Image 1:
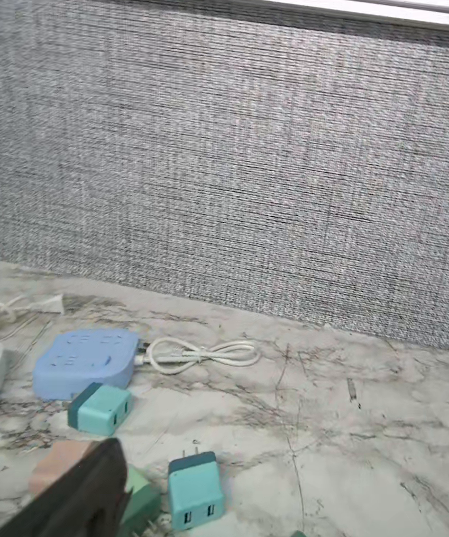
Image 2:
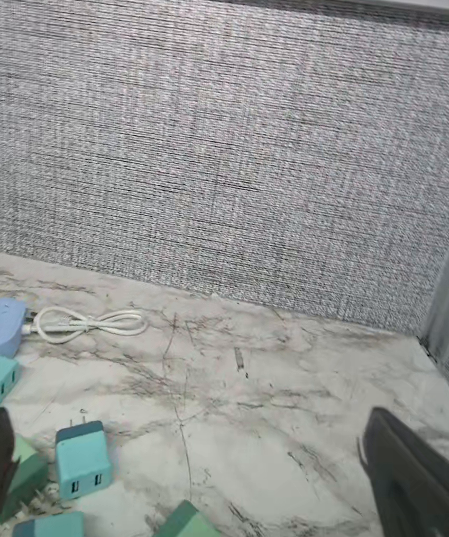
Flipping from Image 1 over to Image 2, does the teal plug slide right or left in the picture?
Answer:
left
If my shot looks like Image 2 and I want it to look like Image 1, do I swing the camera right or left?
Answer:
left
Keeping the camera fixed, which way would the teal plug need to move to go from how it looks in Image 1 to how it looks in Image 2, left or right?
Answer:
left
